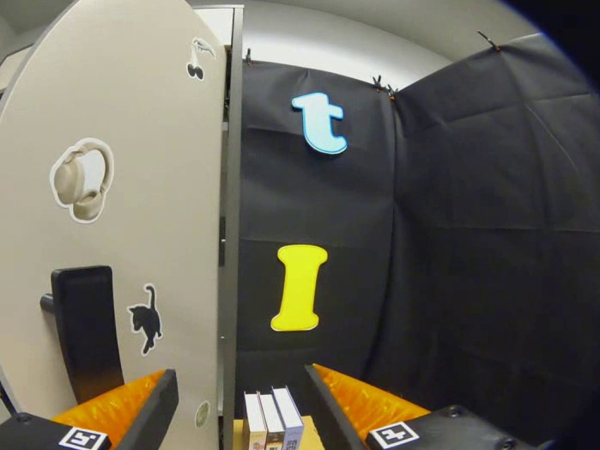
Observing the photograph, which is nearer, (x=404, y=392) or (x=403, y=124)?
(x=404, y=392)

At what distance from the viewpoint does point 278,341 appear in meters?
0.832

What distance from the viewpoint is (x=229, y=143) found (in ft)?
1.054

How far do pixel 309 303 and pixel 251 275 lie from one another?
22.5cm

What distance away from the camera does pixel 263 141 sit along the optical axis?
0.856 m

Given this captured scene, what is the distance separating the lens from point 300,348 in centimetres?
85.8

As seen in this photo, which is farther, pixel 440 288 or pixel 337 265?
pixel 337 265

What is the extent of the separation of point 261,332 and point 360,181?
2.209ft

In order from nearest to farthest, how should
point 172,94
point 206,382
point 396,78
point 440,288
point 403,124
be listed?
point 172,94
point 206,382
point 440,288
point 403,124
point 396,78

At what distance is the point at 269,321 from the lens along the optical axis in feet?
2.702

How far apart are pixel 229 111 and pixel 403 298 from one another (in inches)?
33.95

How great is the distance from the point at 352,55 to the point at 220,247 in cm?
133.4

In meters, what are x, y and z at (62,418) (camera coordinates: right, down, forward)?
(-0.085, 0.084, 0.047)

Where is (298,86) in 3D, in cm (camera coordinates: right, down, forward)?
(2.6, -60.3, 93.8)

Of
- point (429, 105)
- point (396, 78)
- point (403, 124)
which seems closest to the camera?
point (429, 105)

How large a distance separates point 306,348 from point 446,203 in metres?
0.710

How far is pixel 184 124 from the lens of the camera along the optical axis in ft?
0.747

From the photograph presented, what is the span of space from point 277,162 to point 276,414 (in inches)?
31.14

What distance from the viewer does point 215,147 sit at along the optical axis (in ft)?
0.993

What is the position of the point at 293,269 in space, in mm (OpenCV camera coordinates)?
(-17, 157, 859)

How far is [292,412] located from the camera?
1.451ft

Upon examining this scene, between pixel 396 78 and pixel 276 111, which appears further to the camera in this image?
pixel 396 78

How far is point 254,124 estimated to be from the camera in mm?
852
